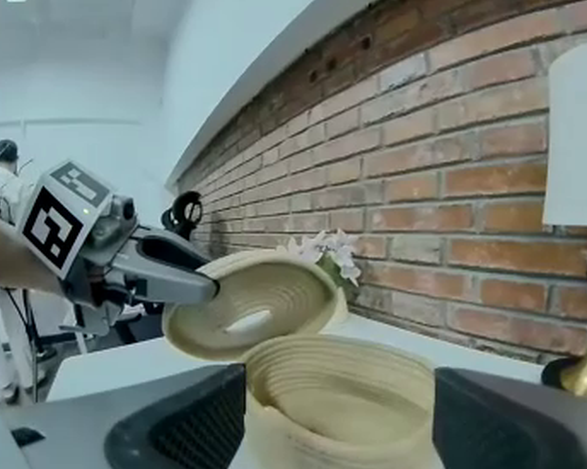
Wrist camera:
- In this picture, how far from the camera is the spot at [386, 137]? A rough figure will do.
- 19 inches.
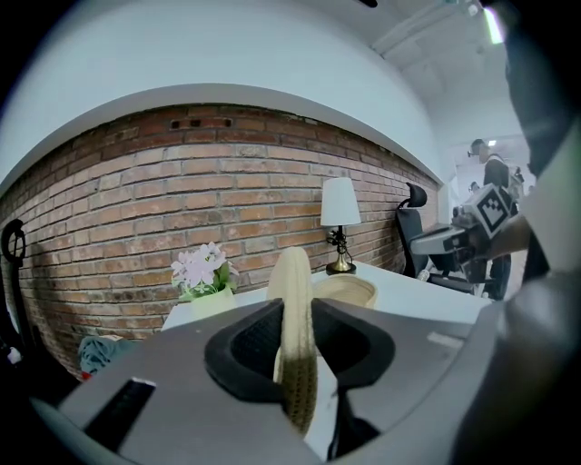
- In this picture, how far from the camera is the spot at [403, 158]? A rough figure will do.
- 34 inches.
